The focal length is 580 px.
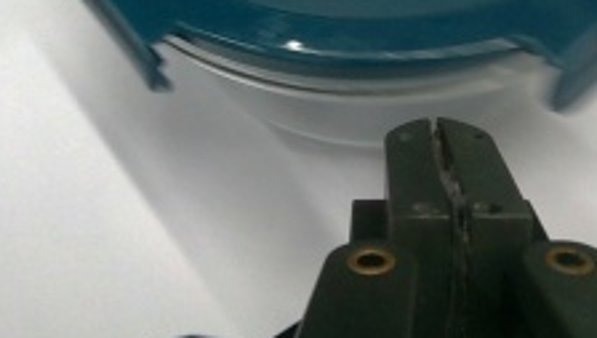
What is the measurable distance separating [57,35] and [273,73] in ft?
0.40

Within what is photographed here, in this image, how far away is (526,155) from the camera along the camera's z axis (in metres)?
0.16

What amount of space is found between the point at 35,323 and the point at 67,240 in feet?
0.07

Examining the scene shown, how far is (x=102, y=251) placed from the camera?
6.68 inches

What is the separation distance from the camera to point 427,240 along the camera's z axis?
0.251ft

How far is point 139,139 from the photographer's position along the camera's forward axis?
7.19 inches

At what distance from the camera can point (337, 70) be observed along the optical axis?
104 mm

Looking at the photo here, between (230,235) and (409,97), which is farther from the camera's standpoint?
(230,235)

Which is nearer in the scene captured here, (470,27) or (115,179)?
(470,27)

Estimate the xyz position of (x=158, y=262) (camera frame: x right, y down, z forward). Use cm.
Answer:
(-3.7, 2.5, 16.6)

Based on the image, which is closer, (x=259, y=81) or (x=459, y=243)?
(x=459, y=243)

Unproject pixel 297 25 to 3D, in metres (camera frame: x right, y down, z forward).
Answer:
(0.000, -0.027, 0.107)

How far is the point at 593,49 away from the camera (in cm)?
9.7

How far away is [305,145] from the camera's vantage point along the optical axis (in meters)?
0.17

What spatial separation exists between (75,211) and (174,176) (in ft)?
0.09

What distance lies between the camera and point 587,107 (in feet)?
0.55

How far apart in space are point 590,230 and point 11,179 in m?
0.17

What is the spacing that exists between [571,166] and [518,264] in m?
0.10

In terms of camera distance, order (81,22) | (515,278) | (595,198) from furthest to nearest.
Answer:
(81,22) > (595,198) > (515,278)

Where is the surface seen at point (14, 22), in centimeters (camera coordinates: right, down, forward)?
(-9.4, -5.0, 20.7)

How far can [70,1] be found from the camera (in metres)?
0.21

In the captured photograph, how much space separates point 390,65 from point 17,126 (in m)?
0.13

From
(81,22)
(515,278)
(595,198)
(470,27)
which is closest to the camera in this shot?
(515,278)
